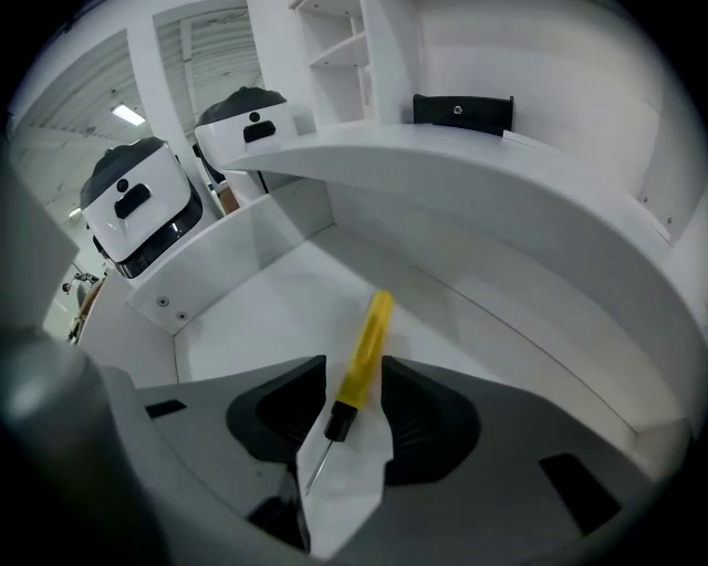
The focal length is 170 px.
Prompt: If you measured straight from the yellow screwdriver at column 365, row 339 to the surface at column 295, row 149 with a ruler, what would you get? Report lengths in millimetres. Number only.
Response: 126

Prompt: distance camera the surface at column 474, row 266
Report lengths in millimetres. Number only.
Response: 114

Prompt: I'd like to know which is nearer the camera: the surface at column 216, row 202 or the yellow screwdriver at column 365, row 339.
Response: yellow screwdriver at column 365, row 339

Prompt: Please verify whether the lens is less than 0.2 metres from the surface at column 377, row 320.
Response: yep

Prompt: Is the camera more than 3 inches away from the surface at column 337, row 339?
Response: yep

